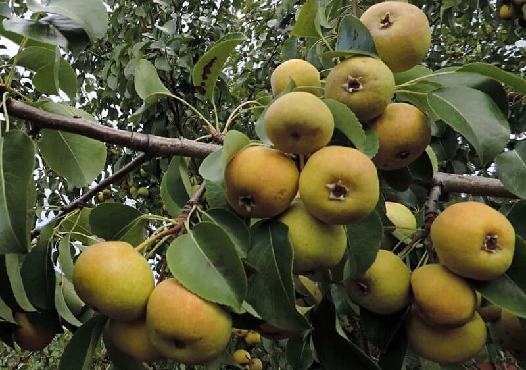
**Question:** How much jaw opening does the small round fruit at (473, 240) require?
**Answer:** 5.1cm

**Question:** Need the cluster of pears at (149, 307)'s length.
**Answer:** 11.0cm

**Question:** Width of the glossy leaf at (208, 264) please.
**Answer:** 4.2cm

**Question:** the ripe pear at (186, 324) how wide
**Answer:** 5.7cm

